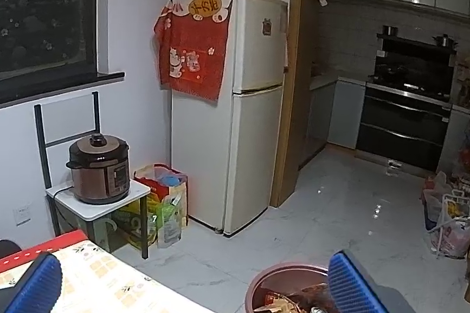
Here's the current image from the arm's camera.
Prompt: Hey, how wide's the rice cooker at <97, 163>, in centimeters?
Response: About 25.8cm across.

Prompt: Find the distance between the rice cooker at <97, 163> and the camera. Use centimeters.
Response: I'd estimate 137.2cm.

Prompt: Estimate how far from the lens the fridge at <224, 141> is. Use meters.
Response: It's roughly 1.782m from the lens.

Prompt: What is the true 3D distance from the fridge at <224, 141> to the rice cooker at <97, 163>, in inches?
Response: Looks like 27.9in.

